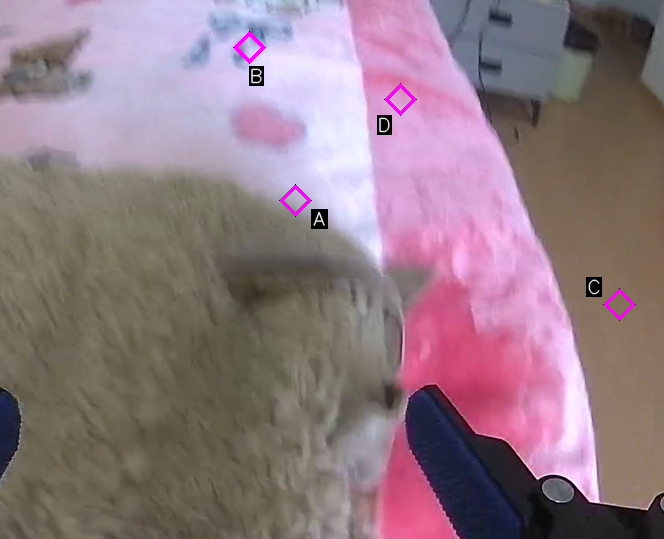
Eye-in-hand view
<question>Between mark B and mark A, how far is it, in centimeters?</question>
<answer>Looks like 30.5 cm.</answer>
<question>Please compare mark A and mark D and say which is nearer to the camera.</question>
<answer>Mark A is closer.</answer>
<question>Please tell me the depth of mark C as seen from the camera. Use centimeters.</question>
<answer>101.1 cm or so.</answer>
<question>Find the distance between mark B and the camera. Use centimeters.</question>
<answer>That's 57.2 cm.</answer>
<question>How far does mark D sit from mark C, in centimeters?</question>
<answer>Roughly 83.0 cm in a straight line.</answer>
